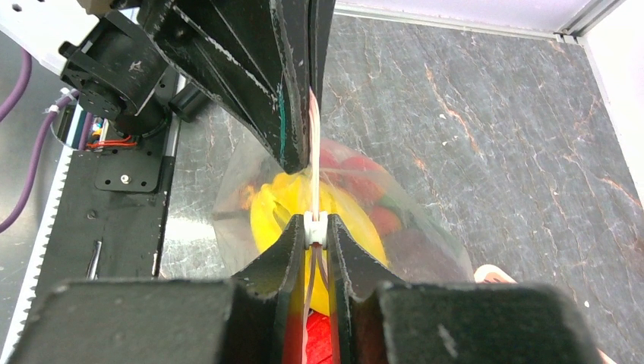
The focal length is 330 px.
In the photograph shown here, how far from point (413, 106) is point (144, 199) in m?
0.40

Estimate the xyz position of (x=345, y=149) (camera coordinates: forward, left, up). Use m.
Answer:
(0.461, -0.036, 0.047)

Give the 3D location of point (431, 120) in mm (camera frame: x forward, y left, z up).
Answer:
(503, -171, 97)

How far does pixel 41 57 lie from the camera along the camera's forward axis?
27.8 centimetres

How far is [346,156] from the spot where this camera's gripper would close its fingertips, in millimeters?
316

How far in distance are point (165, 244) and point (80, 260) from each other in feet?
0.29

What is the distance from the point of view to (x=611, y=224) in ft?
1.61

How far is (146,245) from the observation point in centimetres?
37.5

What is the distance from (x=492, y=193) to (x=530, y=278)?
124 mm

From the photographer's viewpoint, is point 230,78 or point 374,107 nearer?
point 230,78

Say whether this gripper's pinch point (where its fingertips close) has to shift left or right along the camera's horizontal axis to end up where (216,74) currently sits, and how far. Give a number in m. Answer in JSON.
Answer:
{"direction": "left", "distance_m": 0.042}

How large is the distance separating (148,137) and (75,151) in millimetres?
85

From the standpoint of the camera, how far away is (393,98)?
1.659 feet

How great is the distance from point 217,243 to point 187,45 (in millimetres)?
298

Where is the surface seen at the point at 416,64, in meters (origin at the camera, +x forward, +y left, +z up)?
(0.537, -0.158, 0.196)

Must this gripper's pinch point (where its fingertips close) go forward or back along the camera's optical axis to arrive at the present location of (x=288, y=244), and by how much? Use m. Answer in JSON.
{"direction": "back", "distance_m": 0.046}

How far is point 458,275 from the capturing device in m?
0.42

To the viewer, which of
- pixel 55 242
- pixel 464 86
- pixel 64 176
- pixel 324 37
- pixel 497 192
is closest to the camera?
pixel 324 37

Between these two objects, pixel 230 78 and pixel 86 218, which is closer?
pixel 230 78

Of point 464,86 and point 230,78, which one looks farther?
point 464,86

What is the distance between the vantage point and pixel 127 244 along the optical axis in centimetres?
37.1

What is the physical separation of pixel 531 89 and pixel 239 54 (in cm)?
59.7

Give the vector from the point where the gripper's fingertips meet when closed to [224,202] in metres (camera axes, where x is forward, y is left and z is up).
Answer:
(0.258, 0.118, -0.008)

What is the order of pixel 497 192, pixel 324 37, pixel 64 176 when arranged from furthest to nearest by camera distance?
pixel 497 192 > pixel 64 176 > pixel 324 37

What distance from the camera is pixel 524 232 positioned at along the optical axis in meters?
0.46

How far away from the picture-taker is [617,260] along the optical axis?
1.546ft

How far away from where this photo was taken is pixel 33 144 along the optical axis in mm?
390
